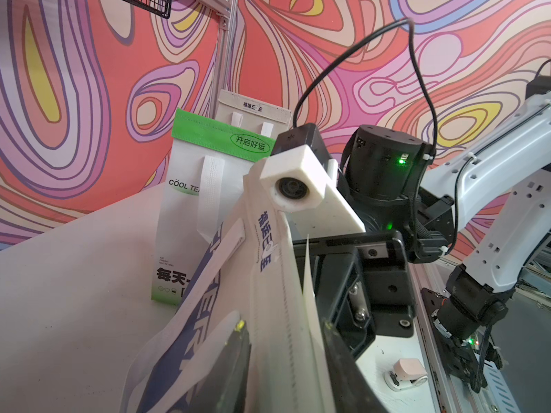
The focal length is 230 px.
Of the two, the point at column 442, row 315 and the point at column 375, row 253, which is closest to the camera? point at column 375, row 253
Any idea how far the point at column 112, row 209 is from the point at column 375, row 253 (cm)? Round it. 57
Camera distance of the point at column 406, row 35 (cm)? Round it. 56
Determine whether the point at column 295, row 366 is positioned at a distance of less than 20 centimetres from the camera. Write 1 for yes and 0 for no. 1
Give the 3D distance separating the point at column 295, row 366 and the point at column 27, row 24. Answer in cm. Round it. 53
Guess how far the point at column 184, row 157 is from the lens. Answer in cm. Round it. 30
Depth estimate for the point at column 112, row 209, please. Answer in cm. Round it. 53
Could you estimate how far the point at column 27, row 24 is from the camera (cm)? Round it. 34
